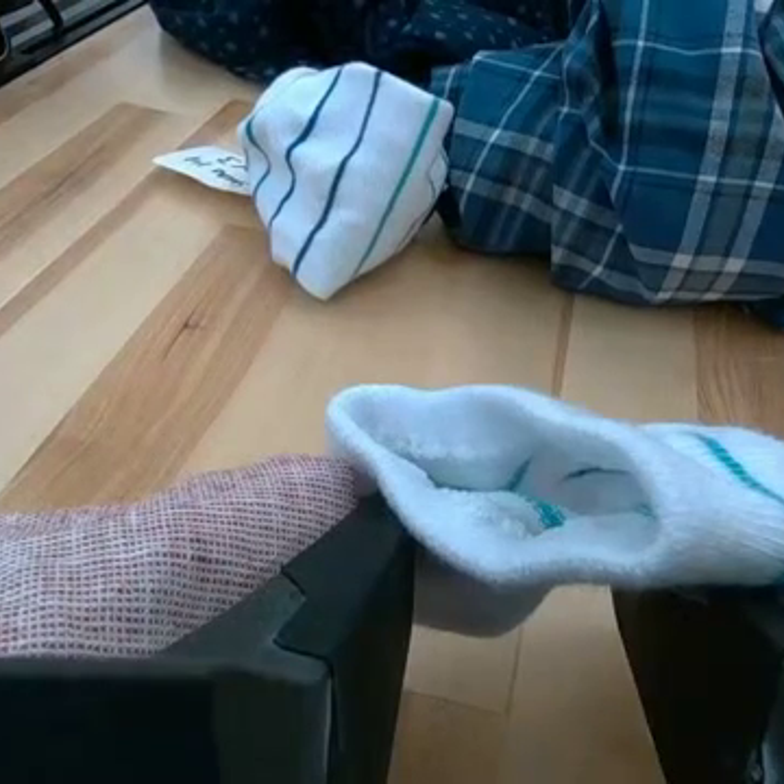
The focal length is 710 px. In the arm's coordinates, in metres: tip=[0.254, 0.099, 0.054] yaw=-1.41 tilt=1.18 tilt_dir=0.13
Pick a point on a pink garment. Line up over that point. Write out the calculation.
Pink garment: pixel (92, 580)
Where the gripper would land: (505, 516)
Offset right in the picture: about -0.051 m
Offset up in the picture: about -0.023 m
Picture right, in the arm's axes = (cos(yaw), sin(yaw)) = (cos(-1.41), sin(-1.41)) = (0.160, -0.987)
Picture up, in the arm's axes = (-sin(yaw), cos(yaw)) = (0.987, 0.160)
Move = offset right * picture right + offset up * picture up = -0.051 * (0.160, -0.987) + (-0.023) * (0.987, 0.160) = (-0.031, 0.047) m
Target = tip + move = (0.254, 0.099) + (-0.031, 0.047) = (0.223, 0.146) m
Length of the move = sqrt((-0.031)^2 + 0.047^2) = 0.056 m
Lined up already (within 0.02 m)? 0.056 >= 0.02, so no
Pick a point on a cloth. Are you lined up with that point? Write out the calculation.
Cloth: pixel (345, 129)
Where the gripper would land: (505, 516)
Offset right in the picture: about -0.042 m
Offset up in the picture: about 0.167 m
Picture right, in the arm's axes = (cos(yaw), sin(yaw)) = (cos(-1.41), sin(-1.41)) = (0.160, -0.987)
Picture up, in the arm's axes = (-sin(yaw), cos(yaw)) = (0.987, 0.160)
Move = offset right * picture right + offset up * picture up = -0.042 * (0.160, -0.987) + 0.167 * (0.987, 0.160) = (0.158, 0.068) m
Target = tip + move = (0.254, 0.099) + (0.158, 0.068) = (0.412, 0.167) m
Length of the move = sqrt(0.158^2 + 0.068^2) = 0.172 m
Lined up (within 0.02 m)? 0.172 >= 0.02, so no
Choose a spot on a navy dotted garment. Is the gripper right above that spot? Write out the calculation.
Navy dotted garment: pixel (262, 35)
Where the gripper would land: (505, 516)
Offset right in the picture: about -0.097 m
Offset up in the picture: about 0.312 m
Picture right, in the arm's axes = (cos(yaw), sin(yaw)) = (cos(-1.41), sin(-1.41)) = (0.160, -0.987)
Picture up, in the arm's axes = (-sin(yaw), cos(yaw)) = (0.987, 0.160)
Move = offset right * picture right + offset up * picture up = -0.097 * (0.160, -0.987) + 0.312 * (0.987, 0.160) = (0.292, 0.146) m
Target = tip + move = (0.254, 0.099) + (0.292, 0.146) = (0.546, 0.245) m
Length of the move = sqrt(0.292^2 + 0.146^2) = 0.326 m
Lined up (within 0.02 m)? 0.326 >= 0.02, so no
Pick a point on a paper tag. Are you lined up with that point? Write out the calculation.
Paper tag: pixel (207, 164)
Where the gripper would land: (505, 516)
Offset right in the picture: about -0.102 m
Offset up in the picture: about 0.210 m
Picture right, in the arm's axes = (cos(yaw), sin(yaw)) = (cos(-1.41), sin(-1.41)) = (0.160, -0.987)
Picture up, in the arm's axes = (-sin(yaw), cos(yaw)) = (0.987, 0.160)
Move = offset right * picture right + offset up * picture up = -0.102 * (0.160, -0.987) + 0.210 * (0.987, 0.160) = (0.191, 0.134) m
Target = tip + move = (0.254, 0.099) + (0.191, 0.134) = (0.445, 0.233) m
Length of the move = sqrt(0.191^2 + 0.134^2) = 0.233 m
Lined up (within 0.02 m)? 0.233 >= 0.02, so no
